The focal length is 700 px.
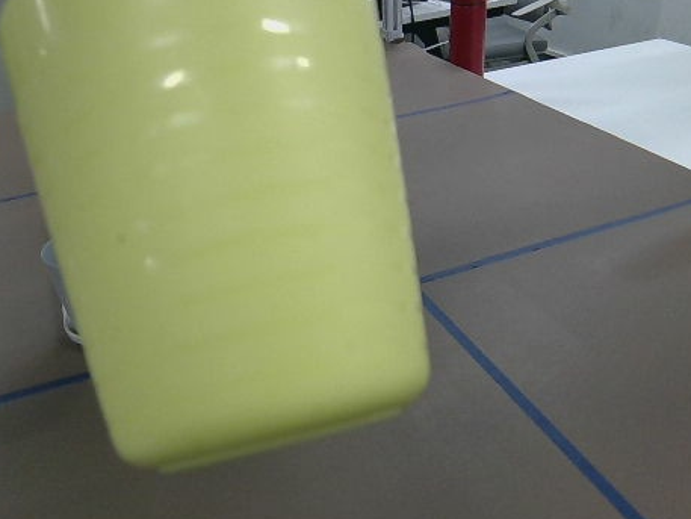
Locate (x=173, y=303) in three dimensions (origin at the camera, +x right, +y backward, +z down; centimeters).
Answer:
(-3.2, -12.9, 0.8)

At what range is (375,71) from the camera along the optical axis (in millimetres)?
155

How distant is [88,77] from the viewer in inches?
5.16

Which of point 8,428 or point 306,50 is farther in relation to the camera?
point 8,428

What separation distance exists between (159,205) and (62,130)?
2.8 cm

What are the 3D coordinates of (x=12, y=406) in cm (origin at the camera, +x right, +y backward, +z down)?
(-26.2, -54.4, 11.6)

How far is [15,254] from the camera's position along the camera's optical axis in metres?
0.748

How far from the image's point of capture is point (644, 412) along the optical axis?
0.513 metres

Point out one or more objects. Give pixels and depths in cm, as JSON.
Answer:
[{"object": "cup", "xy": [216, 162], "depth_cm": 12.8}]

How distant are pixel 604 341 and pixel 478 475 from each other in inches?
7.13

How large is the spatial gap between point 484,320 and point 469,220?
0.178m

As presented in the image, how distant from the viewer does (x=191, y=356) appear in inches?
5.06

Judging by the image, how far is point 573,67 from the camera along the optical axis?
1.523 metres

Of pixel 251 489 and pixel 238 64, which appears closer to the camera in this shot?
pixel 238 64

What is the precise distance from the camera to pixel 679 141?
1160 mm

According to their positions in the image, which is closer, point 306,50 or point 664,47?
point 306,50

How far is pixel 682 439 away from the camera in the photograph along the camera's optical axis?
0.490m

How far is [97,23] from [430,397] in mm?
445
